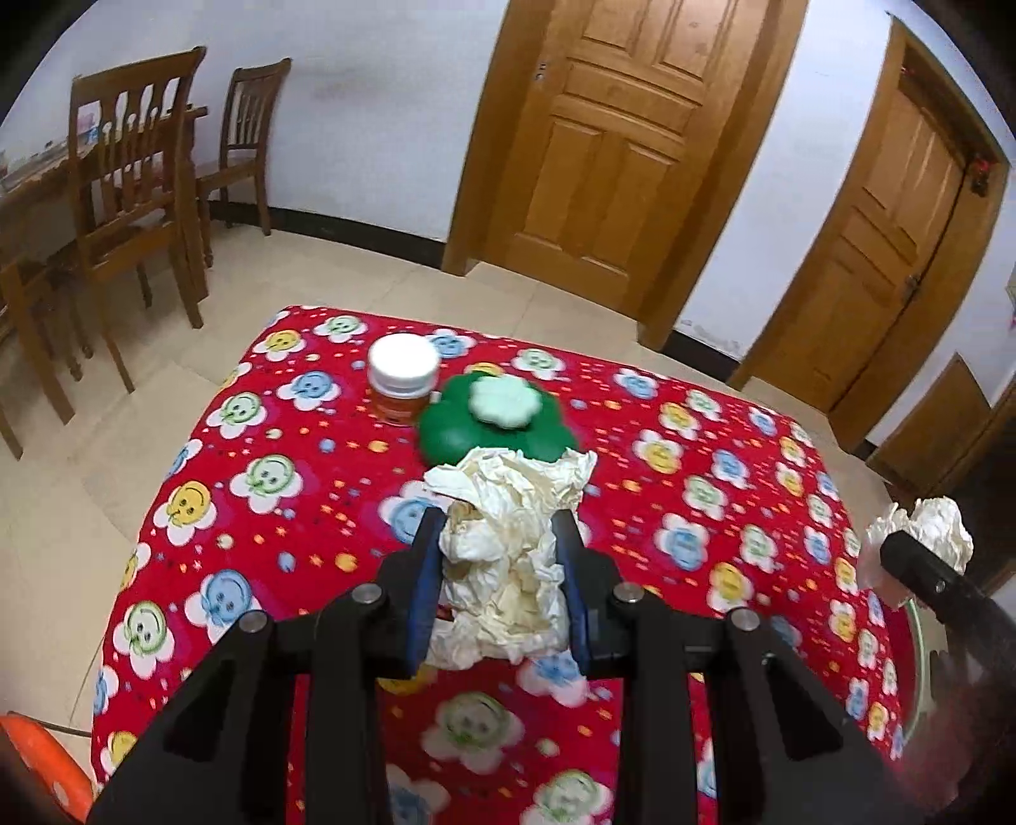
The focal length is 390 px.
Does the white-capped jar measure less than 6 centimeters from side to side? Yes
Range to the white-capped jar? Report lengths in cm. 21.3
Which has more distance from the camera: the tissue near (x=502, y=594) or the green flower-shaped container? green flower-shaped container
